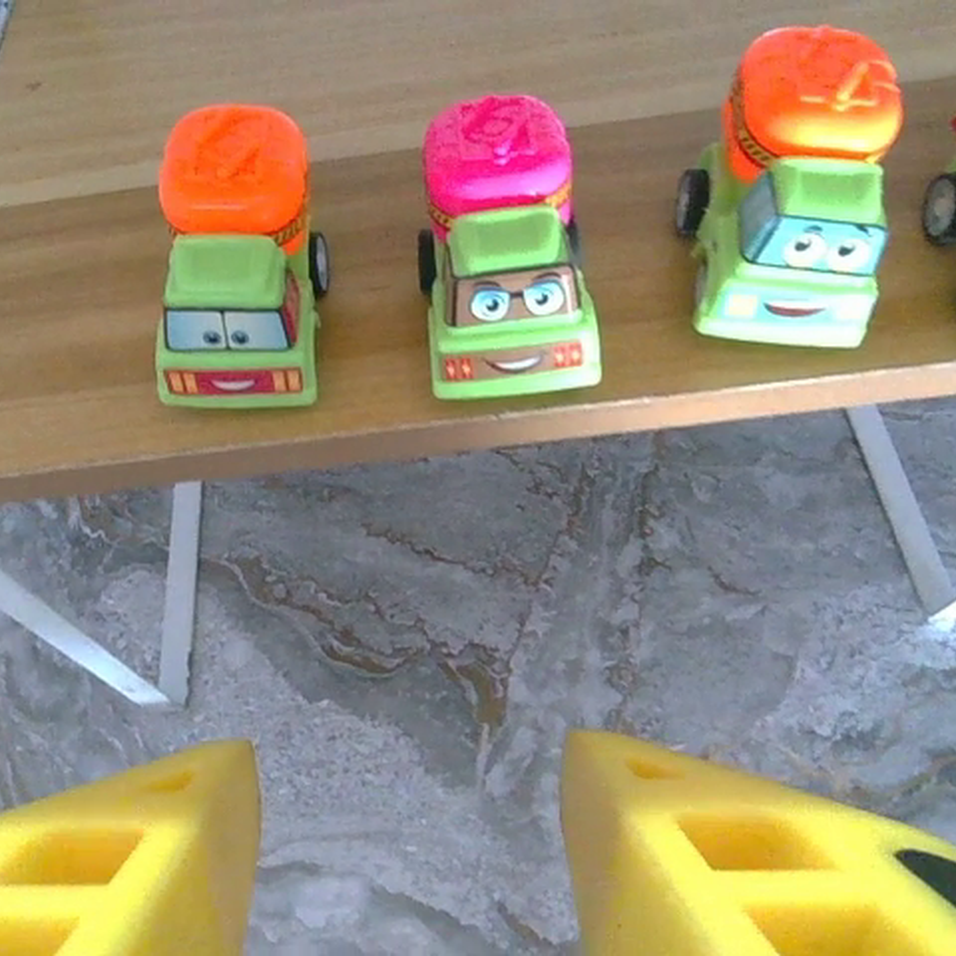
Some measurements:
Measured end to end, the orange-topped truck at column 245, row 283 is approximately 2.1 in.
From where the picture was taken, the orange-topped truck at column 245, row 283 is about 5.2 in away.
